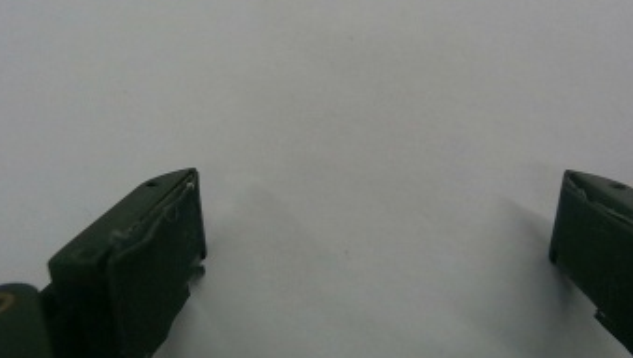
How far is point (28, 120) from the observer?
0.123 m

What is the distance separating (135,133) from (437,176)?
8.7 cm

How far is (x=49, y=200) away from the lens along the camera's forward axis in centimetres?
11.2

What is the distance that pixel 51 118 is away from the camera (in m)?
0.123

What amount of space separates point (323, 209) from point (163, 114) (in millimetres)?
56

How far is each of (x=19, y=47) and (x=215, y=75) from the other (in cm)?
6.7

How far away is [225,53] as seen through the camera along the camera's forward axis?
13.1 cm

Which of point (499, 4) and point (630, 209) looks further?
point (499, 4)

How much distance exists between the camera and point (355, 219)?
10.5cm

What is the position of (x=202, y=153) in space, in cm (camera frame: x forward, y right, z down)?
(11.6, -3.2, -0.7)

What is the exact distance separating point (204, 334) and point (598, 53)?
14.4 centimetres

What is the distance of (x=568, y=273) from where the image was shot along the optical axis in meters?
0.083

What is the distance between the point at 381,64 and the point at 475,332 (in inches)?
3.22

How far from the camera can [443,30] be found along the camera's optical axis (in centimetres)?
13.3

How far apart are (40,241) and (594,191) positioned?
12.8 centimetres

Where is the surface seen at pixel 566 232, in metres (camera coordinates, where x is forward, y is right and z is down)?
(0.081, 0.052, 0.011)

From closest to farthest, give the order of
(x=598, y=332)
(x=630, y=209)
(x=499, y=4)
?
(x=630, y=209) < (x=598, y=332) < (x=499, y=4)

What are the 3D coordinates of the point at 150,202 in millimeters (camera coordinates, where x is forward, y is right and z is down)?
(71, -28, 4)

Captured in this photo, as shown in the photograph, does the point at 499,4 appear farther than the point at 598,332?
Yes

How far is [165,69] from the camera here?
0.129 meters

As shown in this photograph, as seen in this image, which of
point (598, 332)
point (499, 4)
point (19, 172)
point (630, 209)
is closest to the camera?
point (630, 209)

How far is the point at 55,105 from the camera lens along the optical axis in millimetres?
125
